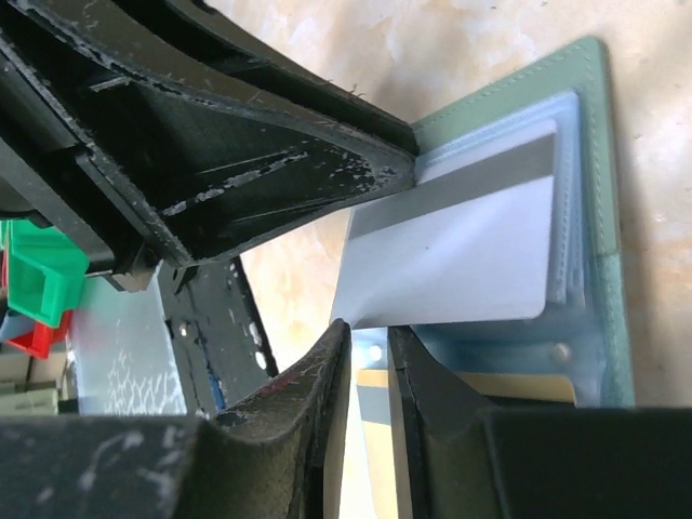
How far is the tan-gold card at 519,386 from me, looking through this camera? 12 centimeters
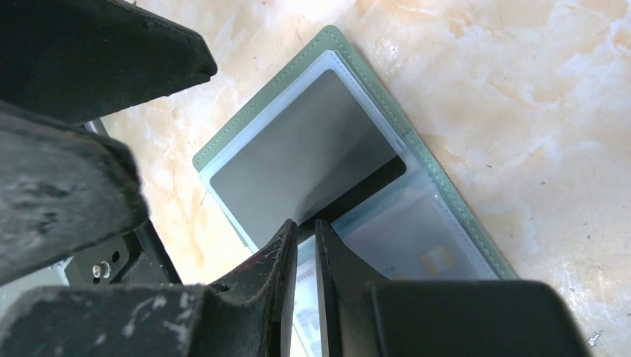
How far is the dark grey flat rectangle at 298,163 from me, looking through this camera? 16 centimeters
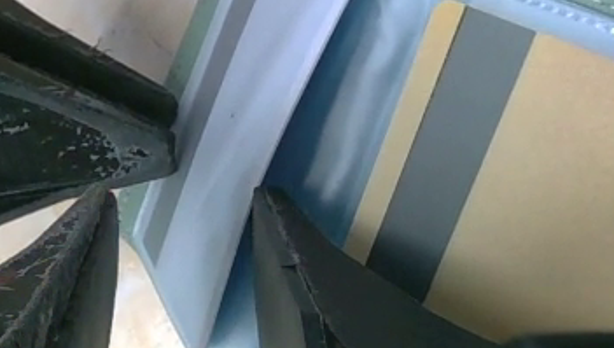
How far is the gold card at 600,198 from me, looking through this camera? 12 centimeters
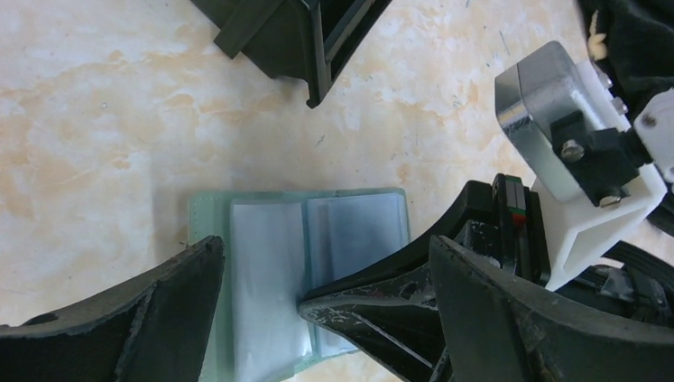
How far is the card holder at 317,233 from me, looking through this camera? 23 centimeters
